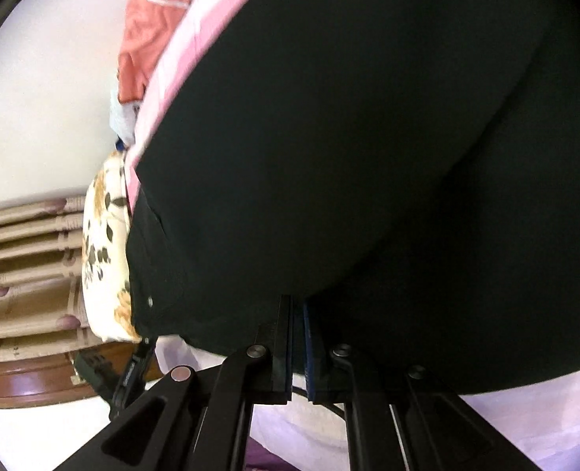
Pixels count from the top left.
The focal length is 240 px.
I want to know how far the black pants at x=336, y=150 is from the camera. Give it in centimeters. Number only.
Answer:
10.1
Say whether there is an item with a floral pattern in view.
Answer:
Yes, there is one.
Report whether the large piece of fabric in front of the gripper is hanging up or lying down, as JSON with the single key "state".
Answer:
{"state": "lying down"}
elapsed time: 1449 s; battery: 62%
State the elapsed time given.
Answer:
1449 s
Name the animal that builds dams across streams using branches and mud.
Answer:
The beaver
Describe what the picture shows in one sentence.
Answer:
A black gripper is positioned over a large dark piece of fabric lying on a light surface, with a floral-patterned item and wooden slats visible at the left.
